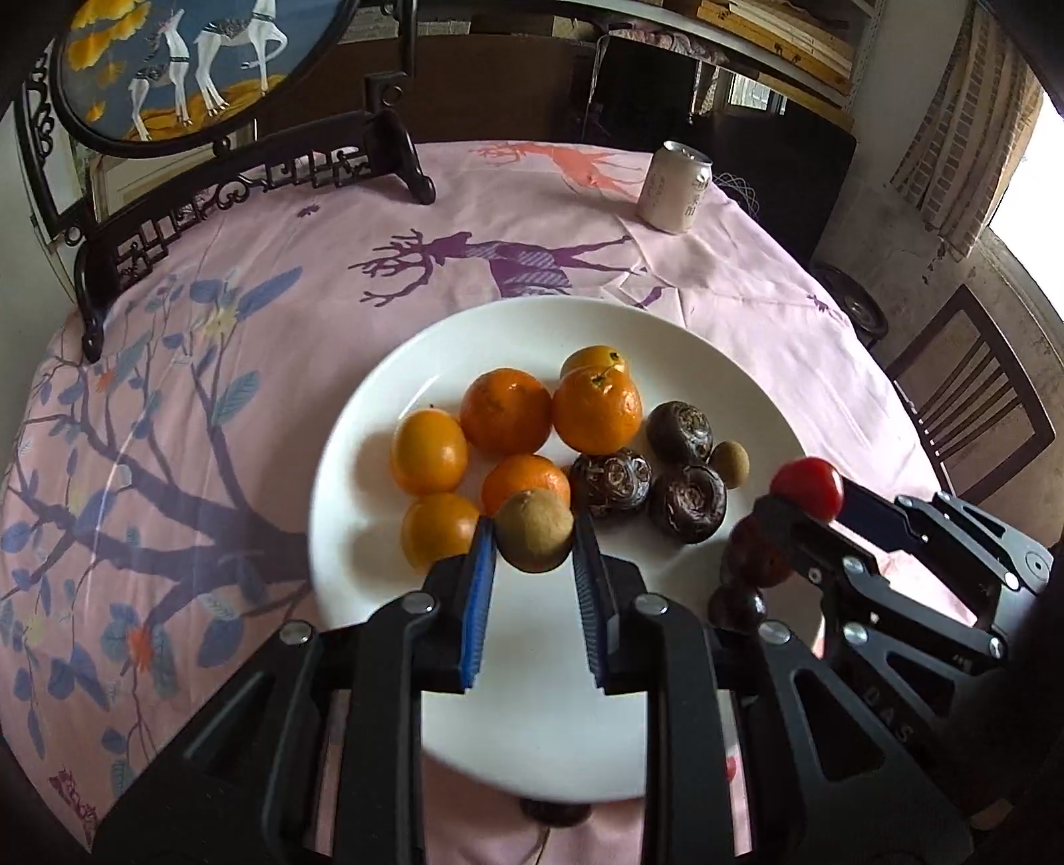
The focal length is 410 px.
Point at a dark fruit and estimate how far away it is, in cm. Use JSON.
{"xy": [689, 500], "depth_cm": 18.1}
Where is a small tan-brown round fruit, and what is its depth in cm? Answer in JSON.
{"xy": [533, 521], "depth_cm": 11.0}
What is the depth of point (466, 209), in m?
0.349
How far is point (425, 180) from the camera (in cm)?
34.1
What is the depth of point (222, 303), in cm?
24.3
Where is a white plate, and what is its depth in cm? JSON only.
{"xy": [533, 728], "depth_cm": 13.2}
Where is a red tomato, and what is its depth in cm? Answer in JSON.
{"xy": [810, 482], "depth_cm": 13.8}
